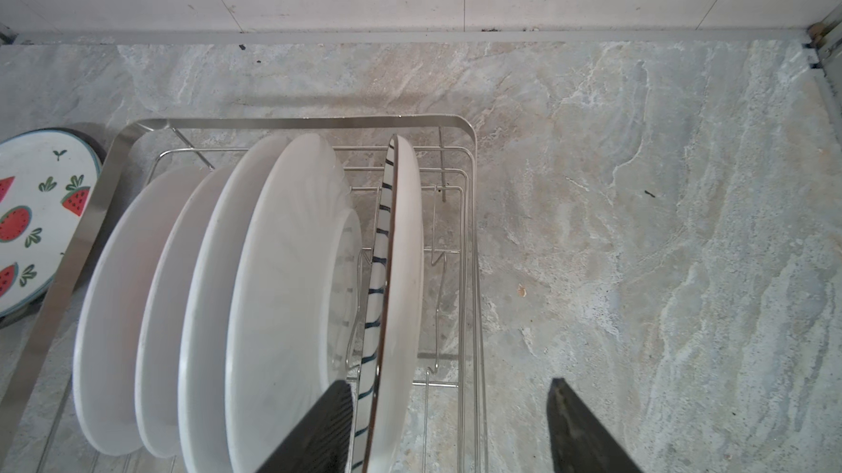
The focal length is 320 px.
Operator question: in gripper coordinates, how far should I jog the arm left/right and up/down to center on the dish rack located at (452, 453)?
right by 0.7 cm and down by 21.1 cm
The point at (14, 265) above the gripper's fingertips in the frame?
yes
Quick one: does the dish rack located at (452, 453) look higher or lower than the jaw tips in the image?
lower
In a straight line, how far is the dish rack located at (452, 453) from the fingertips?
23.2 cm
